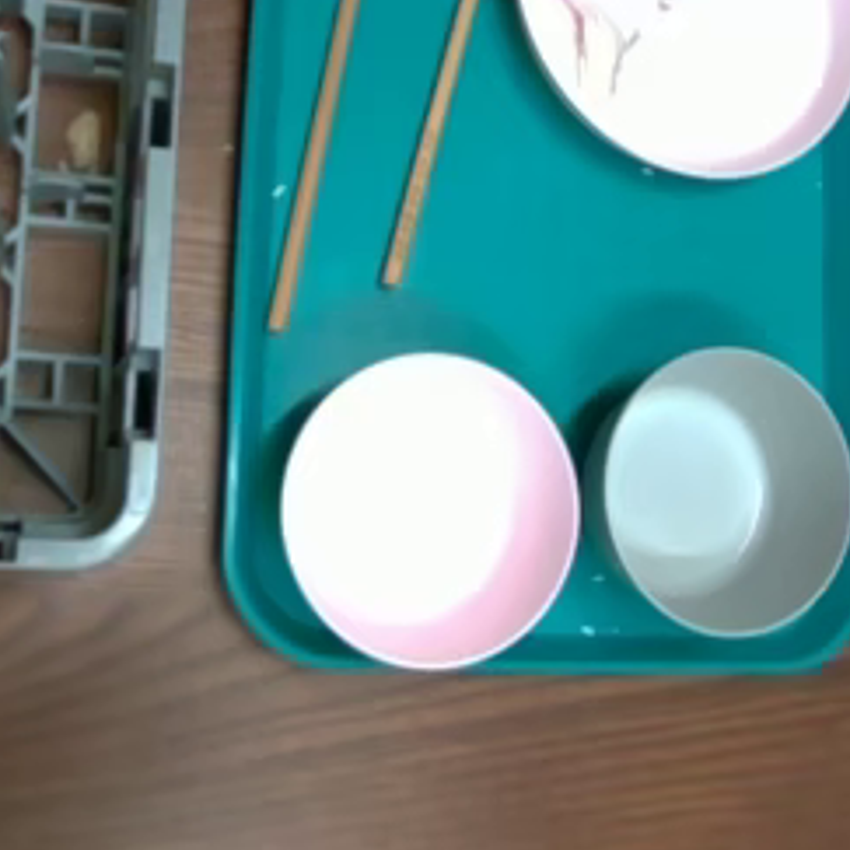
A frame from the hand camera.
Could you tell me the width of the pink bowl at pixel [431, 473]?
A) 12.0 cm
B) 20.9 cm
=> A) 12.0 cm
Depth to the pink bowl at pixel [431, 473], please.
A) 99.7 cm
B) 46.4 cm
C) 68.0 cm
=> B) 46.4 cm
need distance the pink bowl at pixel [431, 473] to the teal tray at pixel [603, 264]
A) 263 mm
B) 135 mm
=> B) 135 mm
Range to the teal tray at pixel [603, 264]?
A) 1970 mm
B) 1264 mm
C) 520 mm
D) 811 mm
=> C) 520 mm
